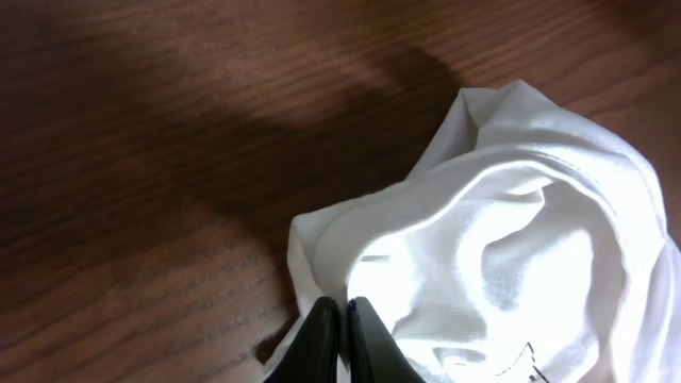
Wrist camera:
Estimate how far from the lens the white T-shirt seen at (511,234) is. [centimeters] 11.9 centimeters.
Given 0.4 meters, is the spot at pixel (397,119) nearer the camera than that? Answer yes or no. Yes.
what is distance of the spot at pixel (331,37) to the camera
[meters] 0.180 meters.
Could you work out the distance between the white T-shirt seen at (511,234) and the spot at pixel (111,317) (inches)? 6.1 inches.
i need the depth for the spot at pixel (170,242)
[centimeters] 14.5 centimeters.
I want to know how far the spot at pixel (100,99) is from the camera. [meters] 0.140 meters.
